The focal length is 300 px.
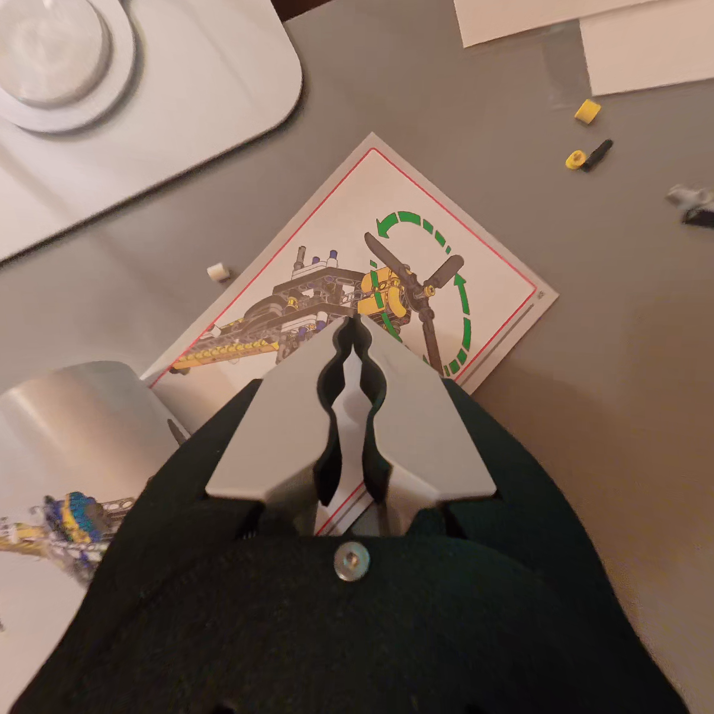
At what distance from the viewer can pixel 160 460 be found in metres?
0.119

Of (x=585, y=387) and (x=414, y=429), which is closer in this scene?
(x=414, y=429)

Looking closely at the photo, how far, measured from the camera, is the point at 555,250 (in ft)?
0.502

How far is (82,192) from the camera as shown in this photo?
15.6 centimetres

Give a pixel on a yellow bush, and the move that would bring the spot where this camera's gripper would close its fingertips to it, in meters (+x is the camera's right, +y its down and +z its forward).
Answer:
(587, 112), offset (0.114, -0.107, -0.005)

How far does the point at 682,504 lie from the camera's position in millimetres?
147

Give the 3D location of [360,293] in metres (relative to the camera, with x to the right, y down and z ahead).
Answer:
(0.002, -0.033, 0.154)

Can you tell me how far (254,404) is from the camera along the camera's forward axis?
87 mm

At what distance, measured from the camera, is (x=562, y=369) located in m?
0.151

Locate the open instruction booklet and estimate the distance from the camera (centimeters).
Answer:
(483, 270), 15.3 centimeters

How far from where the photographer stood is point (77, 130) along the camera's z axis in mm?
158

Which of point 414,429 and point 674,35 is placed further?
point 674,35

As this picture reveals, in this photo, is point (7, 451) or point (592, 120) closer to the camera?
point (7, 451)

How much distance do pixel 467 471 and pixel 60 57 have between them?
0.261 metres

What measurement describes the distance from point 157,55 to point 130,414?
0.186 metres

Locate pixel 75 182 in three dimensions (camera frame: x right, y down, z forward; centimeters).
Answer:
(-14.7, -9.1, 15.7)

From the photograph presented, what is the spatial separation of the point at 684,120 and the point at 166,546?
0.895ft

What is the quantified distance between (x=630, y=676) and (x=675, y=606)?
0.576 ft

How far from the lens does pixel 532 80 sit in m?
0.156
